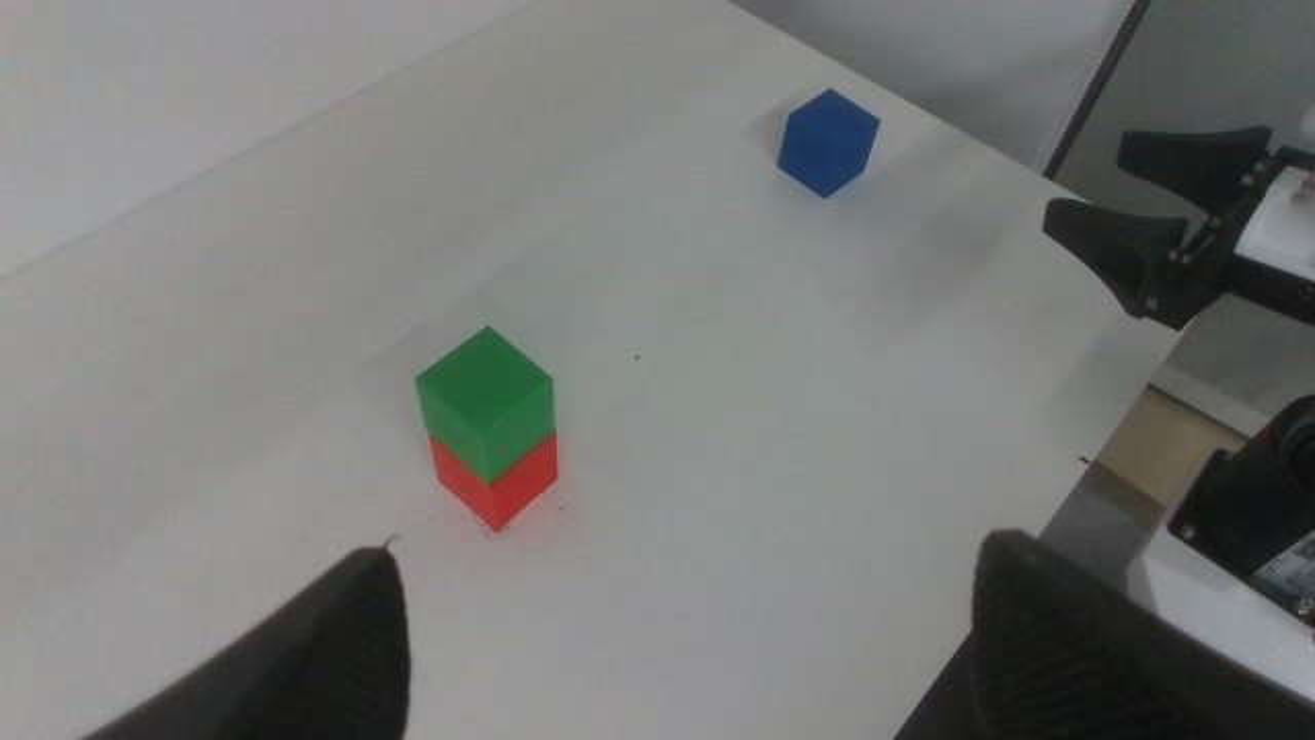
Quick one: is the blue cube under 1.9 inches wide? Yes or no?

no

